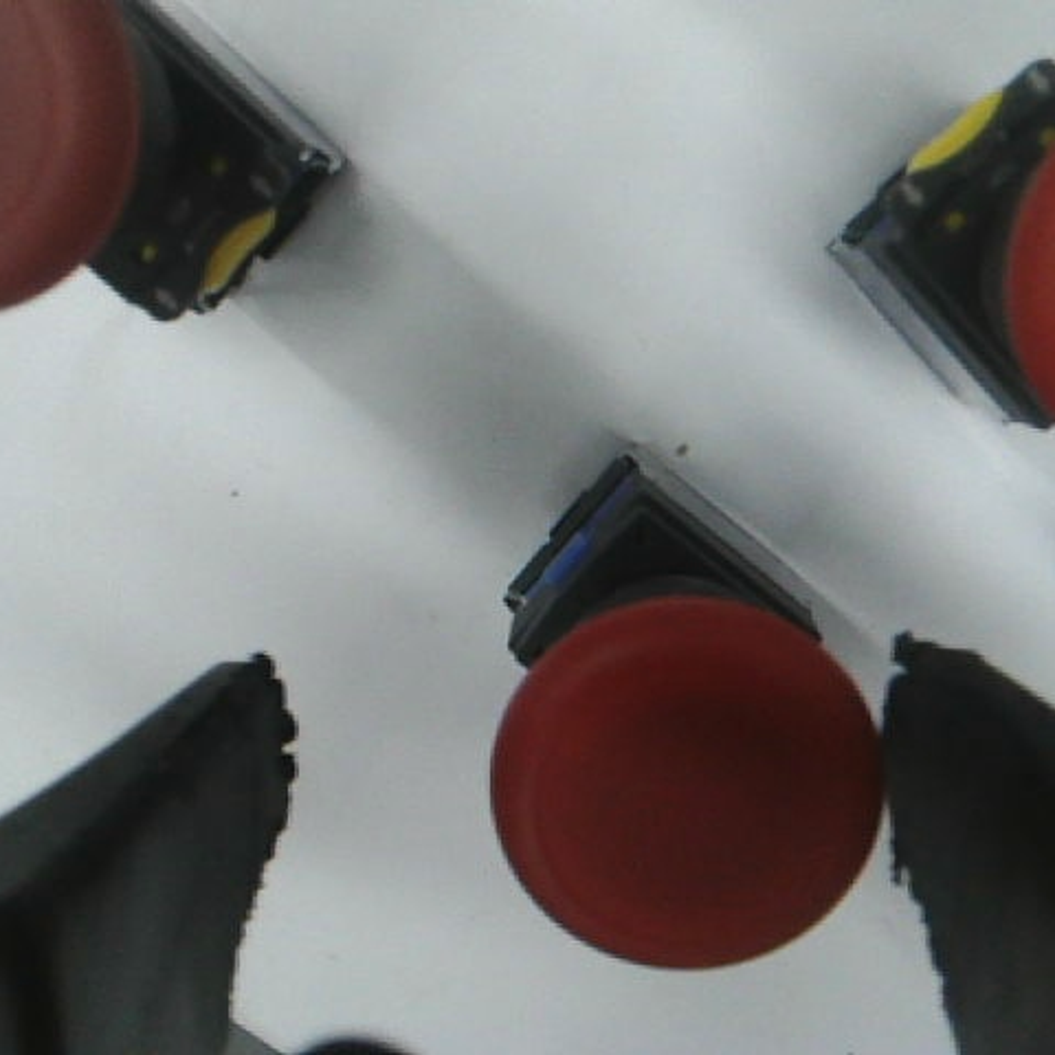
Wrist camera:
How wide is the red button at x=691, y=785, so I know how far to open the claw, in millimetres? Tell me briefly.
A grasp on the red button at x=691, y=785 requires a jaw opening of about 38 millimeters.
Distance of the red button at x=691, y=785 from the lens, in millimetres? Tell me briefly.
Looking through the camera, the red button at x=691, y=785 is about 103 millimeters away.
